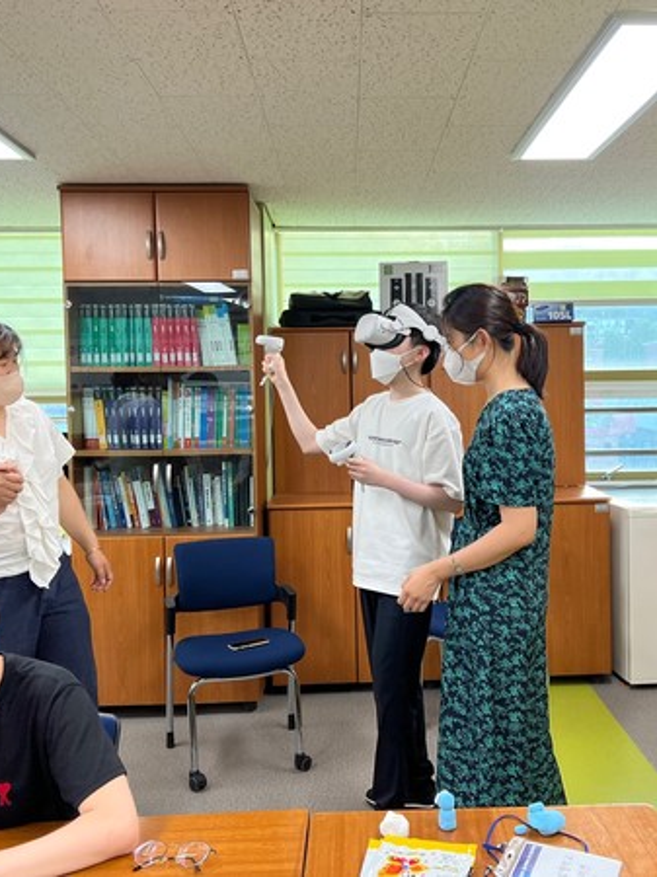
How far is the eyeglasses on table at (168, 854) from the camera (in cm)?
121.6
